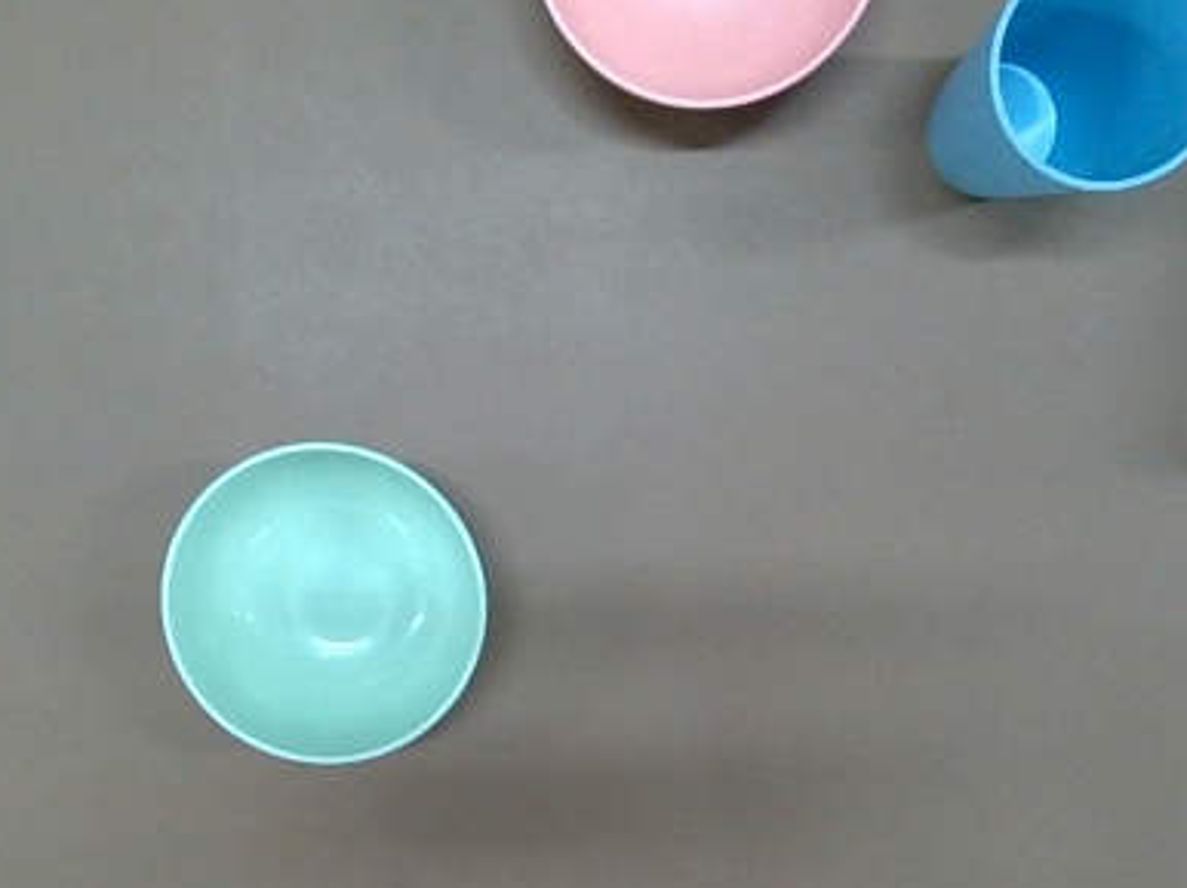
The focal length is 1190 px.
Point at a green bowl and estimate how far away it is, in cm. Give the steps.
Pixel: (324, 579)
Edges: (161, 603), (484, 603)
Apparent span = 484 - 161 = 323 px
Real span ~ 13.6 cm
Distance from the camera = focal length * real span / apparent span = 1190 * 13.6 / 323 = 50.1 cm
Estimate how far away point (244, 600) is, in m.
0.528
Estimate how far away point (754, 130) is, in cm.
50.7
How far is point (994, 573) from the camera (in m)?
0.535
